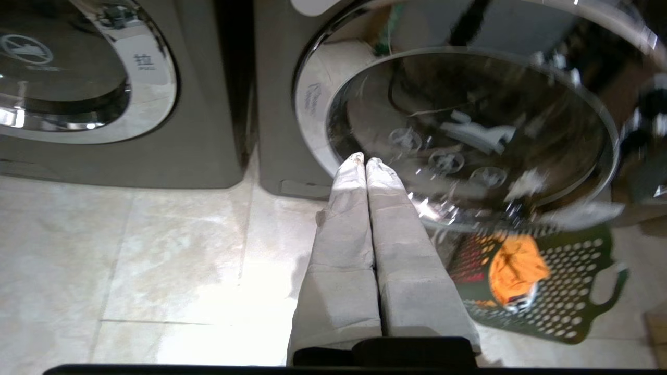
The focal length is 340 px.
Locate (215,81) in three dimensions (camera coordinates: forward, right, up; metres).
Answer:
(0.588, -0.207, 0.187)

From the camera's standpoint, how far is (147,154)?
0.804 metres

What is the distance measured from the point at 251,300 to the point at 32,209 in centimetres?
67.1

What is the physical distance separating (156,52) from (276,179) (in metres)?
0.504

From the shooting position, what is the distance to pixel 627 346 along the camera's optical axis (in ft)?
3.745

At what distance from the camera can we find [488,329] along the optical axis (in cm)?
105.0

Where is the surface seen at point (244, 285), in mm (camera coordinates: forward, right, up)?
(977, -260, -278)

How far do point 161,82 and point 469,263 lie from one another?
81.4cm

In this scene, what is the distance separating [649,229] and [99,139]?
73.67 inches

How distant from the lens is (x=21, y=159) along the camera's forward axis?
0.796m

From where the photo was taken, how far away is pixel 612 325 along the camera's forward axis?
1.160 meters

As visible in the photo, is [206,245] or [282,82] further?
[206,245]

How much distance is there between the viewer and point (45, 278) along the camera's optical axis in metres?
0.894

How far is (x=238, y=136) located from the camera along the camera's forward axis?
0.850 meters

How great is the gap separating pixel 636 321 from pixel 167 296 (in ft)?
5.125

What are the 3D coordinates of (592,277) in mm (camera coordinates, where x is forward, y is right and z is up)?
(842, 648, -225)

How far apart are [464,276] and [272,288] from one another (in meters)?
0.533

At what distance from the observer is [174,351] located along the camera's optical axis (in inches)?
34.92

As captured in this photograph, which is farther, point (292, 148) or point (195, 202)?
point (195, 202)

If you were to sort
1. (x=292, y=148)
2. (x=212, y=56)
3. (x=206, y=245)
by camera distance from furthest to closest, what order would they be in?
(x=206, y=245) > (x=292, y=148) > (x=212, y=56)

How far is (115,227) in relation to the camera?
971 millimetres

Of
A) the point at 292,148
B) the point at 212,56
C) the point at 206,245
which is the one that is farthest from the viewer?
the point at 206,245

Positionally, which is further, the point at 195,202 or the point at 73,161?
the point at 195,202
